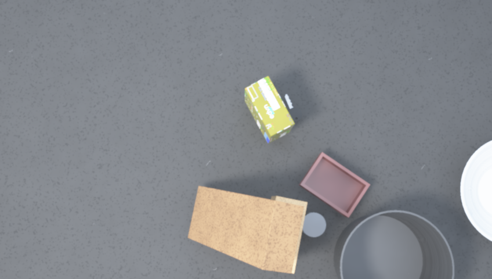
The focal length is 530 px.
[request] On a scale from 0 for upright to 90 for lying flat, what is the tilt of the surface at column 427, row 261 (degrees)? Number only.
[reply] 4
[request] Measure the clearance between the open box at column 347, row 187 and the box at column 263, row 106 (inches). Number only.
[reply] 2.4
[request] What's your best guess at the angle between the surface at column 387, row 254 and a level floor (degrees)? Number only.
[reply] 0
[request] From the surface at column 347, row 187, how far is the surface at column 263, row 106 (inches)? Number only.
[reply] 8.2
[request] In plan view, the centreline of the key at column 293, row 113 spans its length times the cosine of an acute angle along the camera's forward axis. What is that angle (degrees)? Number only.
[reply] 39
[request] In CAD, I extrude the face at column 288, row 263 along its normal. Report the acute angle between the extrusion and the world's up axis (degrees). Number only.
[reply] 29
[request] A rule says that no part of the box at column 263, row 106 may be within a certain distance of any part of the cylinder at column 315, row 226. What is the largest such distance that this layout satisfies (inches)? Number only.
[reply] 5.1
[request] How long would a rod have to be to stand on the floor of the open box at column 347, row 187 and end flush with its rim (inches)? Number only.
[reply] 1.0
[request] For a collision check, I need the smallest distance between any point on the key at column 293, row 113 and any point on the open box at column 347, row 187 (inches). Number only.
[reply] 2.5
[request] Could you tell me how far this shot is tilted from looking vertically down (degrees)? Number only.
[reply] 6
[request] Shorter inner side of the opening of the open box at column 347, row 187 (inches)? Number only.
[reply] 2.1
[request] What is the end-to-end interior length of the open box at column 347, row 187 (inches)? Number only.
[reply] 3.2
